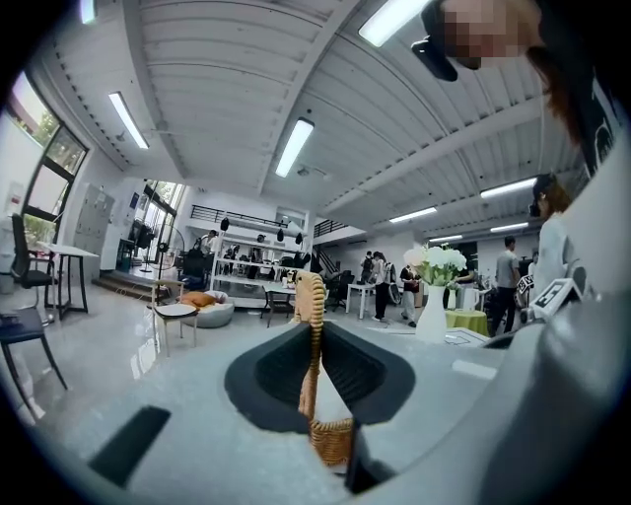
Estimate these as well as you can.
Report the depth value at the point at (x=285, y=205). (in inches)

It's 152.1 inches away.

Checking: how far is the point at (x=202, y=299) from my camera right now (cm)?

Its depth is about 194.4 centimetres.

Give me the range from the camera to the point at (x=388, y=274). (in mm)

I'd say 3222 millimetres.

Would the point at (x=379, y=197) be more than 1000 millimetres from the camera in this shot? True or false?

true

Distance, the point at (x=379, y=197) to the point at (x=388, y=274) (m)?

roughly 1.894 metres

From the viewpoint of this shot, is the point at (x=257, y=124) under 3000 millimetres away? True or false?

true

